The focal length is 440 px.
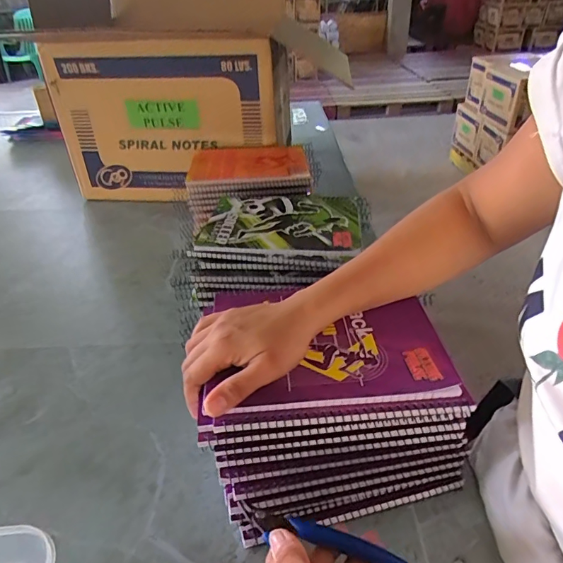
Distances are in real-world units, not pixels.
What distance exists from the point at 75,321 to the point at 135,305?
3.15 inches

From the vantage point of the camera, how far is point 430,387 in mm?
340

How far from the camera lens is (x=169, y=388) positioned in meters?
0.499

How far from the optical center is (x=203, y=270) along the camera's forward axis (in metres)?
0.534

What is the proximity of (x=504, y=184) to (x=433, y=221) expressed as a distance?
0.065 meters

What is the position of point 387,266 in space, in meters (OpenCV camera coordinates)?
(0.094, -0.013, 0.392)

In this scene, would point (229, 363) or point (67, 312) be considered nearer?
point (229, 363)

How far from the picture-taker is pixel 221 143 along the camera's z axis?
847mm

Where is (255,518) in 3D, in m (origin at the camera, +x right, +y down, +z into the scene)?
(-0.019, 0.175, 0.327)

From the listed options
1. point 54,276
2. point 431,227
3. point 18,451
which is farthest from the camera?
point 54,276

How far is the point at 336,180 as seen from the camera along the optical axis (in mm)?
1132

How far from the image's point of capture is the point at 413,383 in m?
0.345

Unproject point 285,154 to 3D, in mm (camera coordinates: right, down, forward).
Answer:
(7, -229, 799)

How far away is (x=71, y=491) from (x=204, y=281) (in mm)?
252

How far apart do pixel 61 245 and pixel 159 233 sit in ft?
0.565

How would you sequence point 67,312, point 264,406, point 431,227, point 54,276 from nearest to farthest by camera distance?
point 264,406, point 431,227, point 67,312, point 54,276

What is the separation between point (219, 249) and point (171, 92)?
0.431 metres

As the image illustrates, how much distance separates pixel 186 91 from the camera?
795 mm

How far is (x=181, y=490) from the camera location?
0.400m

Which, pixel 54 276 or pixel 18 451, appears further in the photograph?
pixel 54 276

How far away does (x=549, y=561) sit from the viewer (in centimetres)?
30.1

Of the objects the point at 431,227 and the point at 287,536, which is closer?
the point at 287,536

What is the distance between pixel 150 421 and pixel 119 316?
0.197 metres
